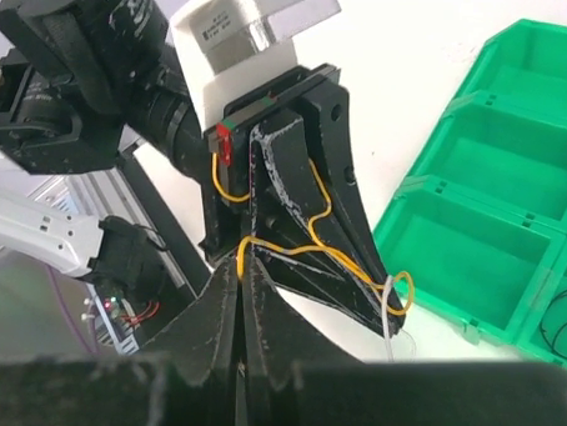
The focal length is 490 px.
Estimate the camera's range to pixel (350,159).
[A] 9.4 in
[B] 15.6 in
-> A
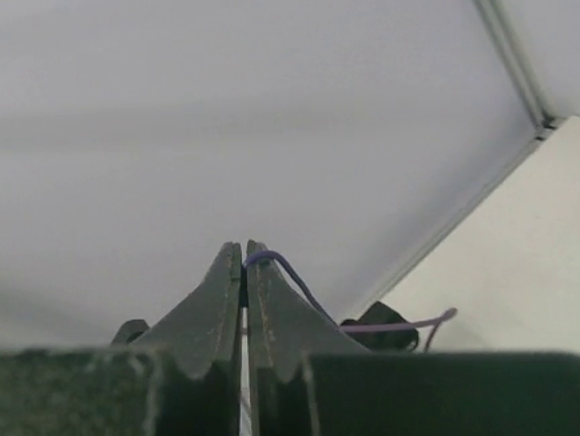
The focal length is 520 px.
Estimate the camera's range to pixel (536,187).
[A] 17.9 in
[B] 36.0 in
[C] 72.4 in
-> B
